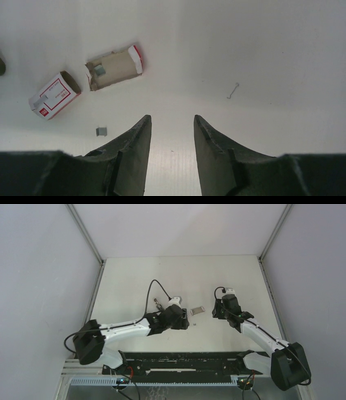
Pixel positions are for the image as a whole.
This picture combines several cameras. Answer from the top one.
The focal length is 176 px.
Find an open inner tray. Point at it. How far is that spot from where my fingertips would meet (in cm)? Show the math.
Where the fingertips would meet: pixel (172, 118), depth ≈ 14.9 cm
Open inner tray: pixel (114, 69), depth ≈ 22.6 cm
Ahead = object depth - fingertip depth = 22.6 - 14.9 = 7.7 cm
Right of the fingertips ≈ -7.6 cm
Down from the fingertips ≈ -5.4 cm
Straight-line distance = sqrt(ahead^2 + right^2 + down^2) = sqrt(7.7^2 + (-7.6)^2 + (-5.4)^2) = 12.1 cm
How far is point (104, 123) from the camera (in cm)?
24.0
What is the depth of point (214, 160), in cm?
7.2
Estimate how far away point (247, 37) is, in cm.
19.1
